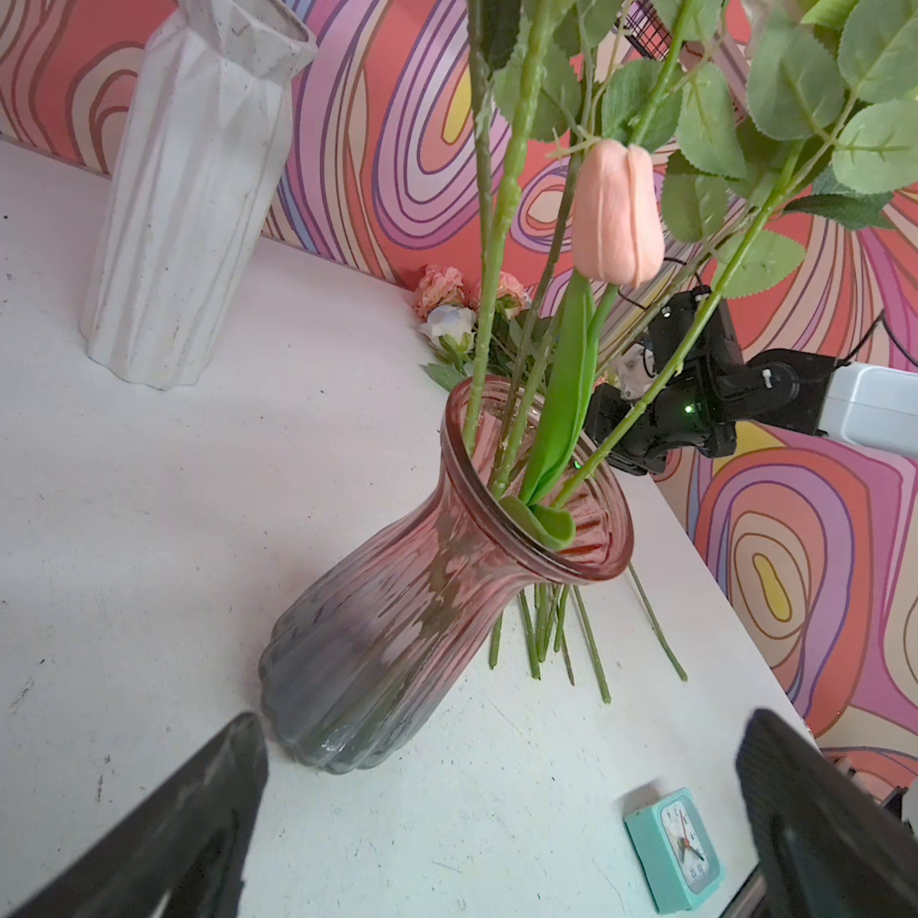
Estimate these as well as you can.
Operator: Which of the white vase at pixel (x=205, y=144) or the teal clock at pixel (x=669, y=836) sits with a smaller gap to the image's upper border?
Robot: the white vase
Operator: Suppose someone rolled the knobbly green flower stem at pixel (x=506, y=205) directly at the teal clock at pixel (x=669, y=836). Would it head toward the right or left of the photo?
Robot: right
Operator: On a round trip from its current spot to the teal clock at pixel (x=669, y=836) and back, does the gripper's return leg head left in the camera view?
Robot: yes
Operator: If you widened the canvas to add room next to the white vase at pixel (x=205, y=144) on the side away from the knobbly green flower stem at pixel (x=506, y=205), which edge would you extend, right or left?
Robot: left
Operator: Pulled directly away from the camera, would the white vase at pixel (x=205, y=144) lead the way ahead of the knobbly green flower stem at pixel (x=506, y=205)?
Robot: yes
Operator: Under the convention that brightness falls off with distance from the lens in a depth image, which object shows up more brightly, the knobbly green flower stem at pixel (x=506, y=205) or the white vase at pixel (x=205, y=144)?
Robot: the knobbly green flower stem
